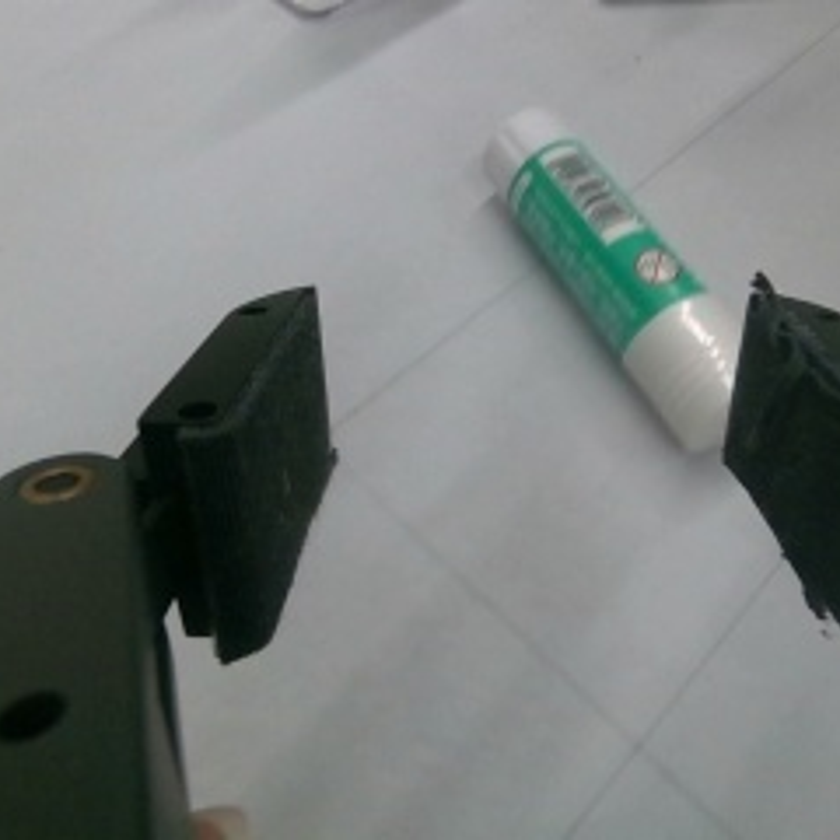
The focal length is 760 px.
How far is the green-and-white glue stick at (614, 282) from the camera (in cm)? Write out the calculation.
Real size ≈ 2.3 cm
Endpoints: (583, 305), (665, 245)
Apparent size = sqrt((665 - 583)^2 + (305 - 245)^2) = 102 px
Depth = focal length * real size / apparent size = 760 * 2.3 / 102 = 17.1 cm
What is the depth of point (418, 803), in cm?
13.6
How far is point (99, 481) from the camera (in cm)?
7.5
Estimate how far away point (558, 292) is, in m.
0.20
